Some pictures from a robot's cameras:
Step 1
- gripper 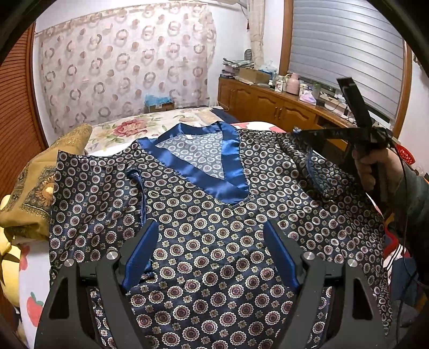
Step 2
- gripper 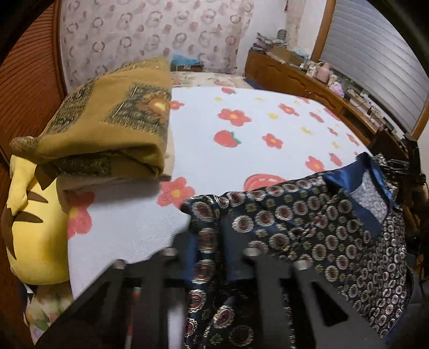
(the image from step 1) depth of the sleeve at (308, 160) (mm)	276
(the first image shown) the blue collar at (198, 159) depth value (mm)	309
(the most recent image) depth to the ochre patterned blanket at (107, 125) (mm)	107
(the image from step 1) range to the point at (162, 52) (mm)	1427
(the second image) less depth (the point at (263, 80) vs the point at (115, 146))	point at (115, 146)
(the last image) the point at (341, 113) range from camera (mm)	946
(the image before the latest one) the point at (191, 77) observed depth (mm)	1765
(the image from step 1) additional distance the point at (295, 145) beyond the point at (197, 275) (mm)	166
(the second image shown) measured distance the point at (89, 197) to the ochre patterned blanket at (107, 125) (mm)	68
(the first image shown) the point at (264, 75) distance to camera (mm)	1475
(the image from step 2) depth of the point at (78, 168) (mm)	108
